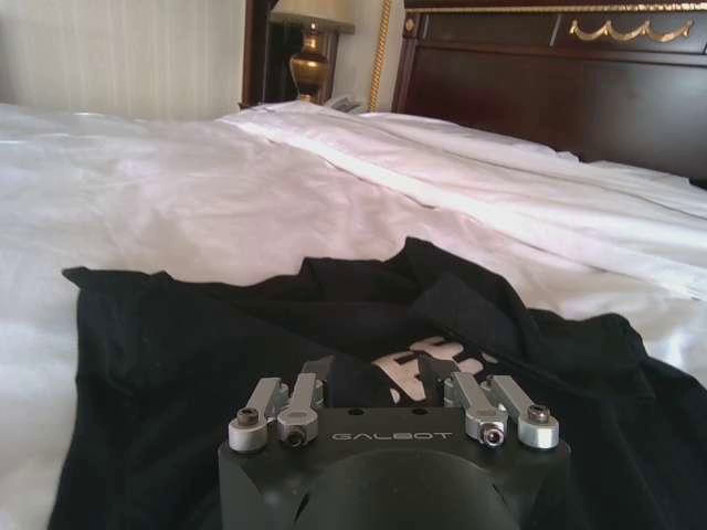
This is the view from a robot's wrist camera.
1. Tell me the distance from the camera to pixel (339, 91). Report lengths in meters. Just the number.
2.49
2. Estimate the real-world distance between pixel (25, 264) and pixel (339, 91). Report lengths in meters. Just the number.
2.36
3. Based on this photo, what's the distance between pixel (600, 434) and pixel (183, 274), in meters? Just the number.
0.36
4. whether pixel (600, 434) is farther from the viewer than pixel (25, 264)
(Y/N)
N.
5. Pixel (221, 28) or pixel (505, 93), which one's closer?
pixel (505, 93)
